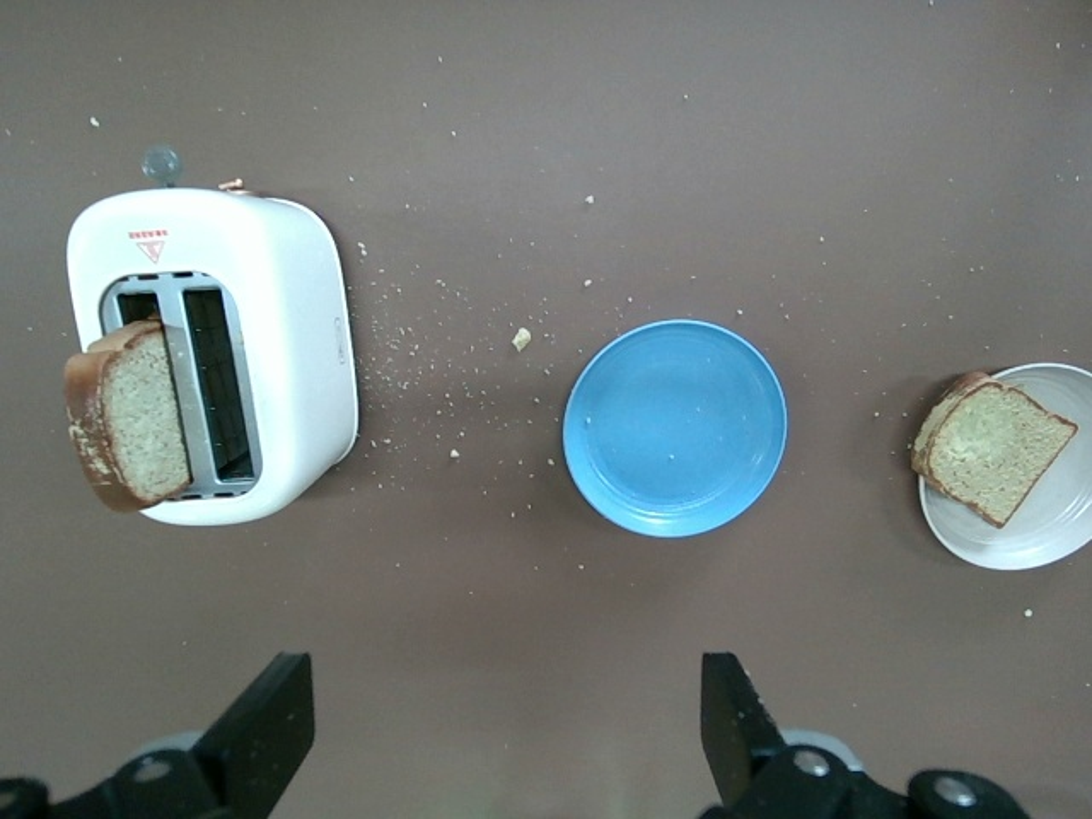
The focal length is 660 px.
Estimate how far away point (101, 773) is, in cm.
68.0
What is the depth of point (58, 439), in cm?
59.7
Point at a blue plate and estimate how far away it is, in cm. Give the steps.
Position in the image: (676, 418)
Edge pixels: (563, 429), (785, 429)
Size in pixels = 785 - 563 = 222 px
Physical size ≈ 19.6 cm
Depth = focal length × physical size / size in pixels = 660 × 19.6 / 222 = 58.3 cm
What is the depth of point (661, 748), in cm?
68.5
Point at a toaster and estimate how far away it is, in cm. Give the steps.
Position in the image: (236, 272)
Edge pixels: (193, 190), (240, 521)
Size in pixels = √((240 - 193)² + (521 - 190)²) = 334 px
Physical size ≈ 21.5 cm
Depth = focal length × physical size / size in pixels = 660 × 21.5 / 334 = 42.5 cm
